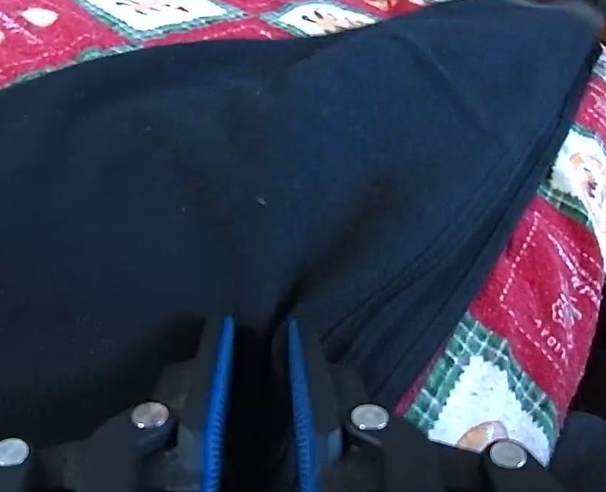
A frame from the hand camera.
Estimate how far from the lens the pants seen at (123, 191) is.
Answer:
About 12 centimetres
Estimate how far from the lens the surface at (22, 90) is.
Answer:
About 13 centimetres
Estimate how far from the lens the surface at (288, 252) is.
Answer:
About 14 centimetres
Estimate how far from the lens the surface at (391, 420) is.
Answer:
About 8 centimetres
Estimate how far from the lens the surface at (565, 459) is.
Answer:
About 19 centimetres
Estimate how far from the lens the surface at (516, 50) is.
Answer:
About 25 centimetres
